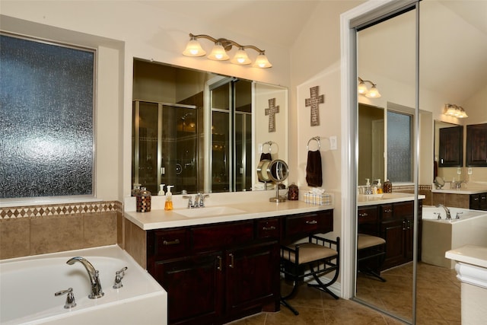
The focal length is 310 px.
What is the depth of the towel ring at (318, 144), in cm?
301.6
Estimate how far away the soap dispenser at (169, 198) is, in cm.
252.9
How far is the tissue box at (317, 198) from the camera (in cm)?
283.4
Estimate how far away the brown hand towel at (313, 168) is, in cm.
295.7
